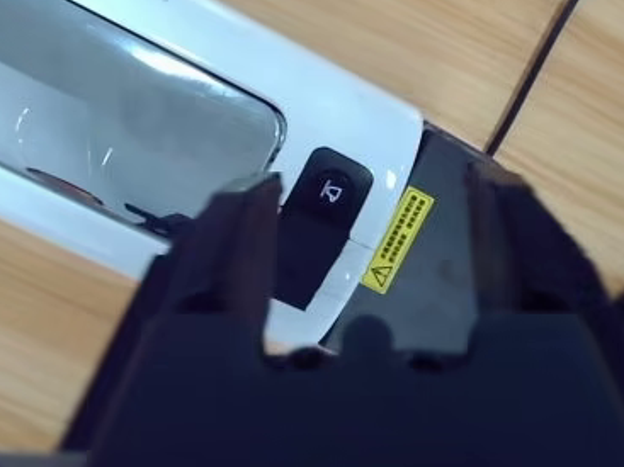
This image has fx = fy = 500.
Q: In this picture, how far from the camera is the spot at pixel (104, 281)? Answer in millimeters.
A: 378 millimeters
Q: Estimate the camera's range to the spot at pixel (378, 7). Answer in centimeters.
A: 35.0 centimeters
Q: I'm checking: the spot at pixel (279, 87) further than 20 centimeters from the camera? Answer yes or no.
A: no
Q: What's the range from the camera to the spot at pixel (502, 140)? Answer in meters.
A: 0.359 meters
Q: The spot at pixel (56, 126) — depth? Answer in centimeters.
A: 14.8 centimeters
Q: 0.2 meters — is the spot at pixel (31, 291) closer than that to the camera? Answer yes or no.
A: no
